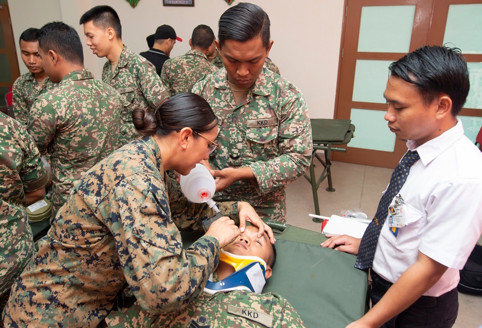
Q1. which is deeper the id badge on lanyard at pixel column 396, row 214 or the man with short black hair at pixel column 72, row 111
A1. The man with short black hair.

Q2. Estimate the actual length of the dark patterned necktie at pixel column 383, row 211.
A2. 0.40 m.

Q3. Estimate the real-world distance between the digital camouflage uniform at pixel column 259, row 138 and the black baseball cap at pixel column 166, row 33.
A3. 2.14 m.

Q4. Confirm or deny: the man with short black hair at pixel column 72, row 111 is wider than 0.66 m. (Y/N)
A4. N.

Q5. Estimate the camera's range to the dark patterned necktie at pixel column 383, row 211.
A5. 1.37 m.

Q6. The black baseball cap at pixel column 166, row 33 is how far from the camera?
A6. 3.49 m.

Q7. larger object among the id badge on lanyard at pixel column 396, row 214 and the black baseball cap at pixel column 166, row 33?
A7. The black baseball cap.

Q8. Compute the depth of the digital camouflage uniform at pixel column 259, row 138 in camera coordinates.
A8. 1.69 m.

